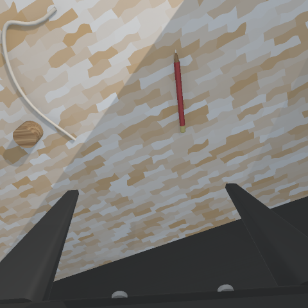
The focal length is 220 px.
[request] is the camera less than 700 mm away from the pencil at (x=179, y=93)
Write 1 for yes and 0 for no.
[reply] 1
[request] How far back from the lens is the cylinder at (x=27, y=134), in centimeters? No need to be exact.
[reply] 29
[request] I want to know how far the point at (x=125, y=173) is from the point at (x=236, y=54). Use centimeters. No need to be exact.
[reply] 24
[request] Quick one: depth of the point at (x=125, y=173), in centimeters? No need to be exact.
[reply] 36
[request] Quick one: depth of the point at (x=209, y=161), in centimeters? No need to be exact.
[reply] 36
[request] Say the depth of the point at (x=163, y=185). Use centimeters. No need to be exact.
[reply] 38
